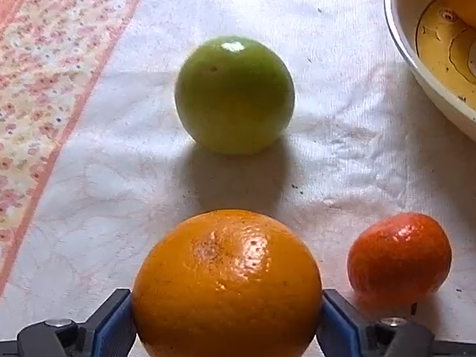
> Sorting items by how far they are from the camera, farthest first, does the green apple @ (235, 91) come after the orange @ (227, 293)?
no
> If a sensor reports each object's distance from the lens in meters, which reading would be lower, the green apple or the orange @ (227, 293)?
the orange
